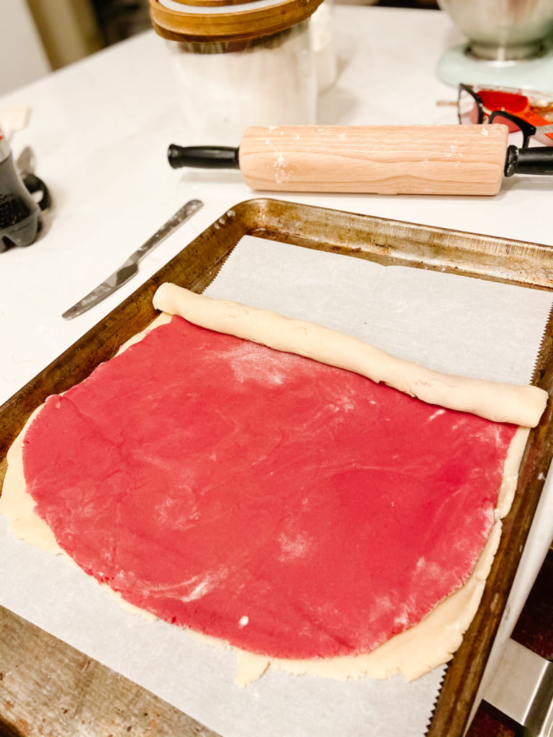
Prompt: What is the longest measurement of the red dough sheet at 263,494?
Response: 31 cm

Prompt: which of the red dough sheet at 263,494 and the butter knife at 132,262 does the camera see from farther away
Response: the butter knife

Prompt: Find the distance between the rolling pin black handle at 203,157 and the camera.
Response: 70 cm

